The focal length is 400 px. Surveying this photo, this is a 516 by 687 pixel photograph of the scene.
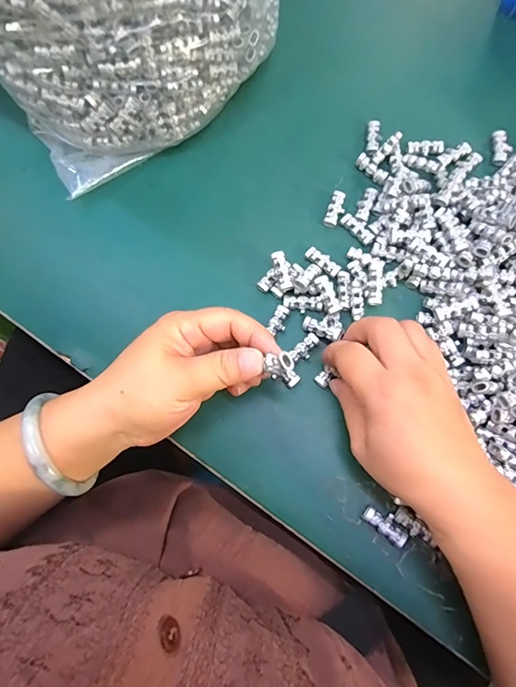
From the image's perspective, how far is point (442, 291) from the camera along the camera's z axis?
298 millimetres

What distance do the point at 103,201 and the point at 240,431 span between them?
0.710ft

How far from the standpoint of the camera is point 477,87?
359 millimetres

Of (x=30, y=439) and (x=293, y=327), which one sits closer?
(x=30, y=439)

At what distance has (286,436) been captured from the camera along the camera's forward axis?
290mm

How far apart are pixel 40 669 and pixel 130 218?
11.36 inches

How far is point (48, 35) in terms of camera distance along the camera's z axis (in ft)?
0.862

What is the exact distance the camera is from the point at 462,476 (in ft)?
0.707

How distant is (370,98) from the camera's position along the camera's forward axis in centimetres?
35.8

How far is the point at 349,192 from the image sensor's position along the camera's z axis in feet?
1.111

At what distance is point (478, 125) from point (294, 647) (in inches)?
15.96

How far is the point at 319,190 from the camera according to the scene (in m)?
0.340

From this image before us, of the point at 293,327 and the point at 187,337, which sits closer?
the point at 187,337

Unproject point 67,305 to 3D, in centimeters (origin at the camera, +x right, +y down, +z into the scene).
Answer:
(-15.0, -3.0, 31.7)

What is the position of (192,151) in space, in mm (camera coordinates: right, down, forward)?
(-57, -168, 352)

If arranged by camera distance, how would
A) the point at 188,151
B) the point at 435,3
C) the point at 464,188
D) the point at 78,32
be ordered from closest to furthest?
the point at 78,32 < the point at 464,188 < the point at 188,151 < the point at 435,3

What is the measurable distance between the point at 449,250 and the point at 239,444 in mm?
213

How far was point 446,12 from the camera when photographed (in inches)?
15.28

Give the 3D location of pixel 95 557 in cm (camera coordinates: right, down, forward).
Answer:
(-8.3, 11.0, 20.6)

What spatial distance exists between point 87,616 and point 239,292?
222mm

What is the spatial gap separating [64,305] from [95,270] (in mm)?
37

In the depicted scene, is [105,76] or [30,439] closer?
[30,439]

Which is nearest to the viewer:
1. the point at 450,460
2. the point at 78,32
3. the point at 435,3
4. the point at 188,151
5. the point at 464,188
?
the point at 450,460
